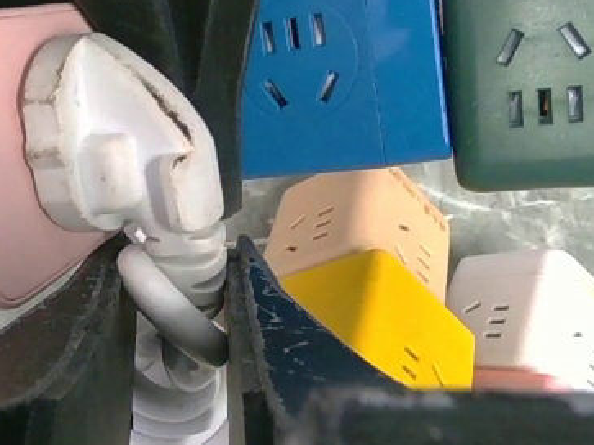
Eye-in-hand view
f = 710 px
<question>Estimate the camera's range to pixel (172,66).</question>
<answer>0.133 m</answer>
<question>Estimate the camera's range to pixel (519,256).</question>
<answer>0.329 m</answer>
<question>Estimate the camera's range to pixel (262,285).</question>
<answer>0.112 m</answer>
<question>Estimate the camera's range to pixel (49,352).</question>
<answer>0.083 m</answer>
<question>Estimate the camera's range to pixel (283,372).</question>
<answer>0.080 m</answer>
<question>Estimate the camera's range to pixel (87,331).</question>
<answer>0.091 m</answer>
